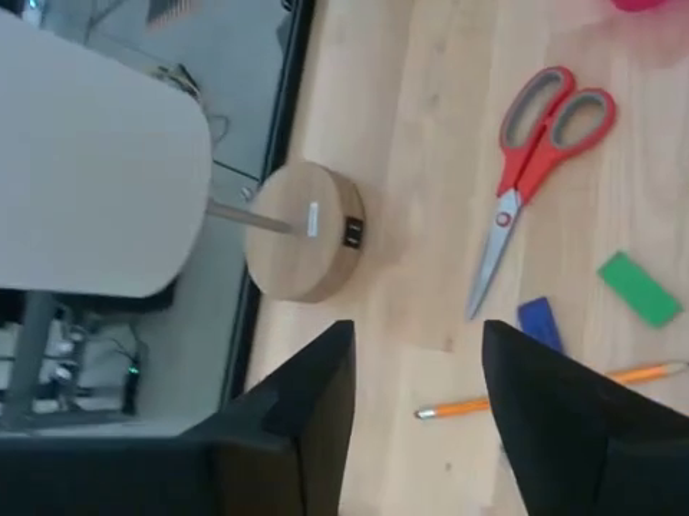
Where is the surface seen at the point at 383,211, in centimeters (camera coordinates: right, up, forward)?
(3.7, 4.3, 42.5)

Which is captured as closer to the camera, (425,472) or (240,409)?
(240,409)

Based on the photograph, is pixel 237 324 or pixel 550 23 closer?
pixel 550 23

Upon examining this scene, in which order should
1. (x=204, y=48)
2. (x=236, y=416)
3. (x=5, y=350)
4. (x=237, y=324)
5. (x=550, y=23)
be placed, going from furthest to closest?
(x=204, y=48) → (x=5, y=350) → (x=237, y=324) → (x=550, y=23) → (x=236, y=416)

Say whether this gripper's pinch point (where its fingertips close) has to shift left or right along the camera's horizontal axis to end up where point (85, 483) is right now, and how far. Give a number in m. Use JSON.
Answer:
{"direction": "left", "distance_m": 0.039}

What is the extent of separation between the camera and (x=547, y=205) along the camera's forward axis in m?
0.317

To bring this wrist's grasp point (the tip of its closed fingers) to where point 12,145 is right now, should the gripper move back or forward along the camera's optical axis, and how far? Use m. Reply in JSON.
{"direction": "forward", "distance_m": 0.125}

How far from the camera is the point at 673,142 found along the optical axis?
26.7 centimetres

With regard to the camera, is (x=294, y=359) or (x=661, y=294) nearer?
(x=294, y=359)

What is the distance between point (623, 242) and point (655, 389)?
0.291ft

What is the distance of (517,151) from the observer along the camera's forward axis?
1.083ft

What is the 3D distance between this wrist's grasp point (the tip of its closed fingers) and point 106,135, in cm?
23.2

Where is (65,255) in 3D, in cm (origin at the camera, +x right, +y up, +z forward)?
(-16.1, 0.1, 28.0)

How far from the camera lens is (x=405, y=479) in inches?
13.97

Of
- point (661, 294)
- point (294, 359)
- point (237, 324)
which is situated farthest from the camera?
point (237, 324)

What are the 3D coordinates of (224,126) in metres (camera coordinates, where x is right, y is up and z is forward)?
(-0.647, 0.716, 2.588)

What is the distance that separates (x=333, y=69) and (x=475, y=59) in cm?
18.6

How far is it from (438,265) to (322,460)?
0.309 meters

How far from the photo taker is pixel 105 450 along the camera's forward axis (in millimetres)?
37

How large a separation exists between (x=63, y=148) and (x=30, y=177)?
21mm

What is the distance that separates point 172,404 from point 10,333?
977 mm

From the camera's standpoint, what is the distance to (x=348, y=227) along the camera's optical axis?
0.418 m

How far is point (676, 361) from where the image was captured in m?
0.245

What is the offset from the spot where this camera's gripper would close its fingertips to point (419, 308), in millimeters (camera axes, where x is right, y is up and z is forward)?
(44, -22, 269)

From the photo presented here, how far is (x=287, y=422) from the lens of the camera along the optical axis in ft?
0.205

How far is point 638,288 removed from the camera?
0.262 metres
